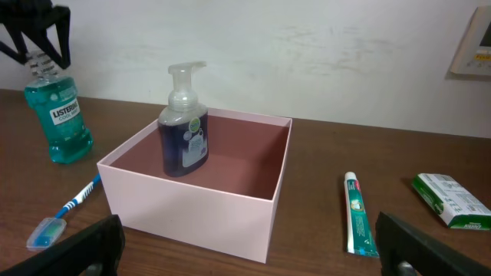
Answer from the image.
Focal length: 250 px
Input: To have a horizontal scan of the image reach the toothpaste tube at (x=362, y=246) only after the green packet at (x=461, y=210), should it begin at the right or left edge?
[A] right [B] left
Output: [A]
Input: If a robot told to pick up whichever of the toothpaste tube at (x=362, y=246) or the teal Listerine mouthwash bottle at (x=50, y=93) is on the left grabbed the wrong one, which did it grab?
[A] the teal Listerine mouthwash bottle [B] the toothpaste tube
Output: [B]
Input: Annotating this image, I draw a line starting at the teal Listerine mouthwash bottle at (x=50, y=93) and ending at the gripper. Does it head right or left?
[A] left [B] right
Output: [B]
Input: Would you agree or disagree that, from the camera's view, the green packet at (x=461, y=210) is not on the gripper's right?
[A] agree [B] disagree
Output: [B]
